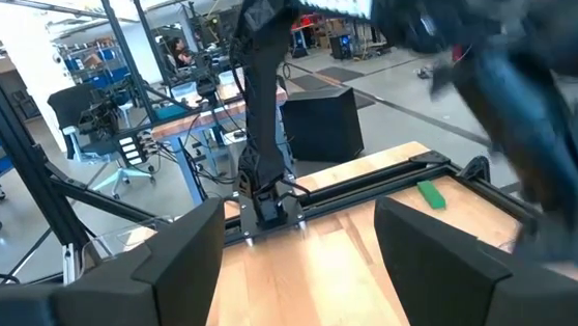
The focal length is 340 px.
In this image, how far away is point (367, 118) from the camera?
3.454 m

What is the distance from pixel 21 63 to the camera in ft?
13.428

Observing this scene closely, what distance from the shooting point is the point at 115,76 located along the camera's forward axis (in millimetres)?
4672

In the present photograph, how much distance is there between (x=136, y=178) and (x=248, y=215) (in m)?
3.134

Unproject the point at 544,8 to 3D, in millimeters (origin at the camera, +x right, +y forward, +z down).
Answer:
(174, 230, -105)

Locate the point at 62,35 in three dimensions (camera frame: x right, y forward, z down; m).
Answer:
(-3.105, 4.345, -1.737)

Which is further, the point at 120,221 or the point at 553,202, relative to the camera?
the point at 120,221

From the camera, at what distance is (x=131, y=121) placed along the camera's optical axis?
194.8 cm

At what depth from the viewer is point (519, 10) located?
242mm

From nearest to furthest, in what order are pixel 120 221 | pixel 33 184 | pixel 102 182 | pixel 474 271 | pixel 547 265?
1. pixel 474 271
2. pixel 547 265
3. pixel 33 184
4. pixel 120 221
5. pixel 102 182

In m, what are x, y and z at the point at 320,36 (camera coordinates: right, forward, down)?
(0.584, 6.219, -2.361)

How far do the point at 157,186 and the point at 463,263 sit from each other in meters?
3.254

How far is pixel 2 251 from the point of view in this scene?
271.7 cm

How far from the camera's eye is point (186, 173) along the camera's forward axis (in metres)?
1.955

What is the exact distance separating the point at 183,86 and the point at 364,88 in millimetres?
2796

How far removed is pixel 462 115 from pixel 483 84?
3.022 metres

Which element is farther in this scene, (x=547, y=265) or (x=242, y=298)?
(x=242, y=298)

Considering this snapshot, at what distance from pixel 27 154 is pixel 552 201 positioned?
2.249 feet

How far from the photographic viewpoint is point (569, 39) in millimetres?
217

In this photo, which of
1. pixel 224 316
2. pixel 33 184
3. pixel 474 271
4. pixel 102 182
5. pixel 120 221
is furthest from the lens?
pixel 102 182

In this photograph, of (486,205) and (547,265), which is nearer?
(547,265)

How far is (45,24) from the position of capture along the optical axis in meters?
4.173

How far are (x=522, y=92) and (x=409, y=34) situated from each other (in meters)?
0.096
